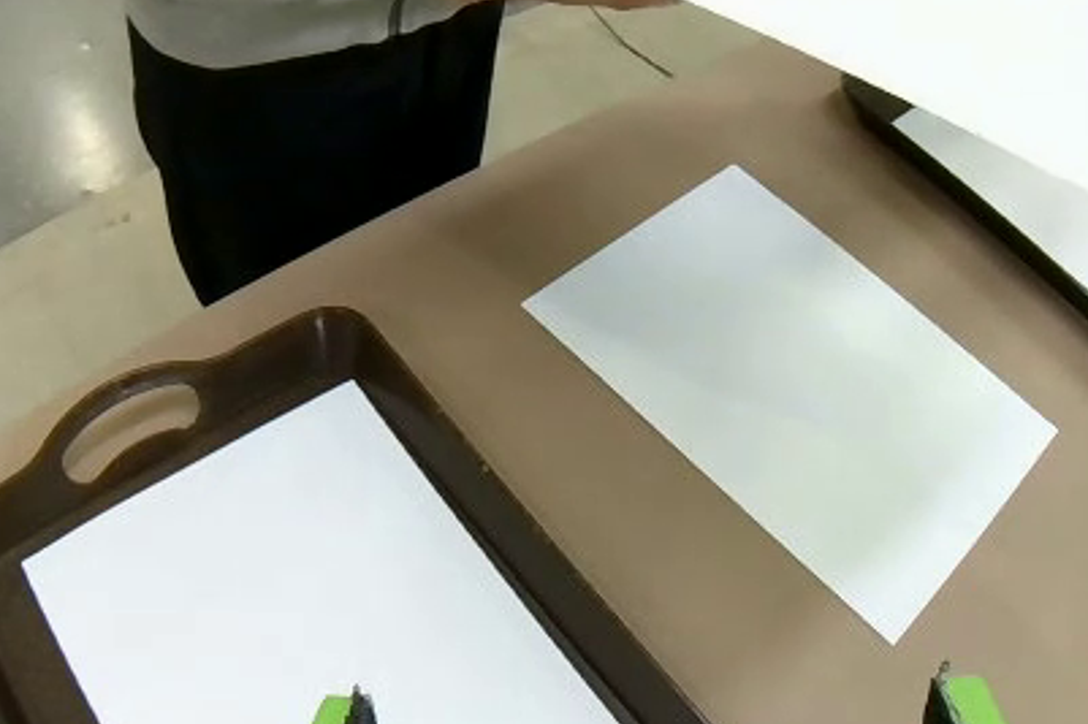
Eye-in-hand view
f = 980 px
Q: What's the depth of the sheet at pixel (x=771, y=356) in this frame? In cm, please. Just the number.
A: 60.3
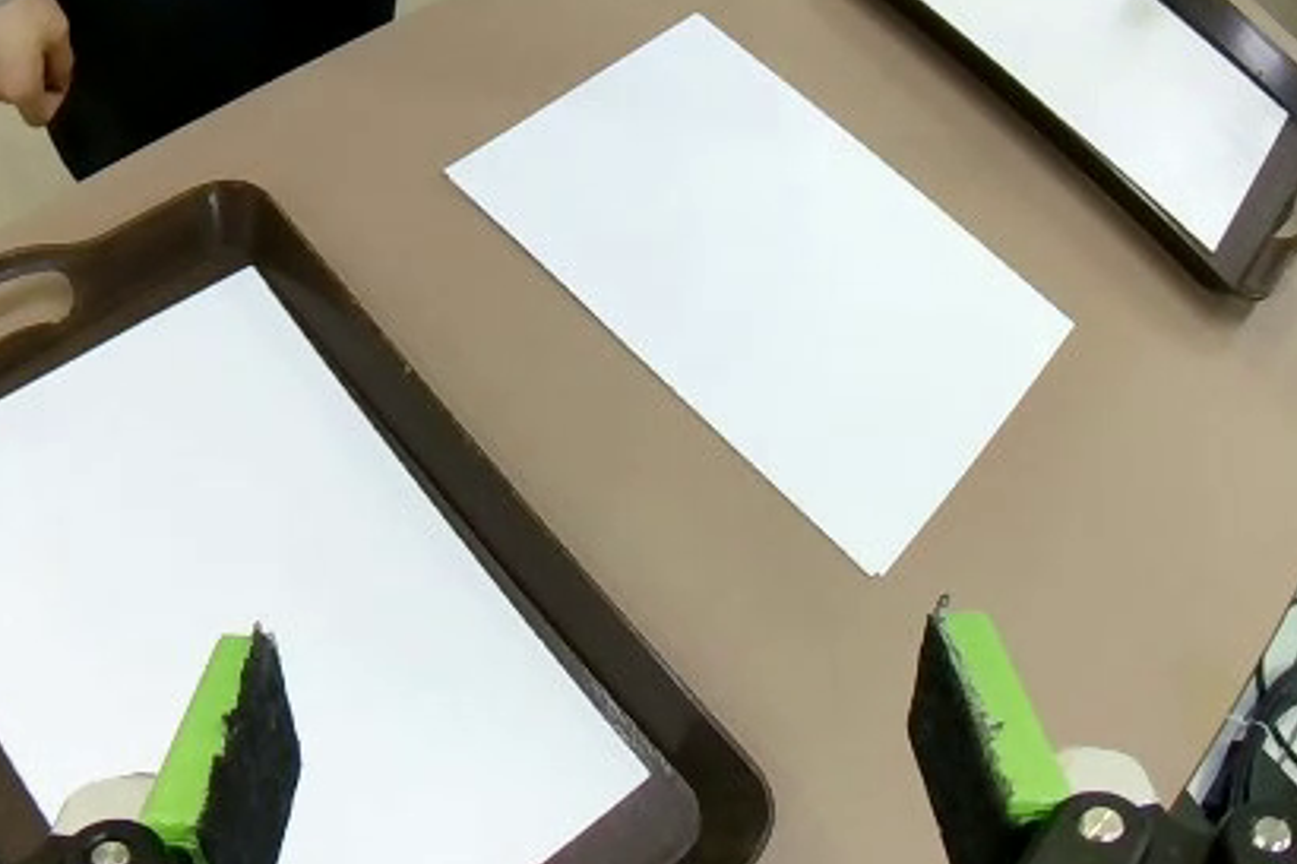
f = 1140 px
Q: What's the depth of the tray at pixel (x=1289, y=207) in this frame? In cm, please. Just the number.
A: 70.1
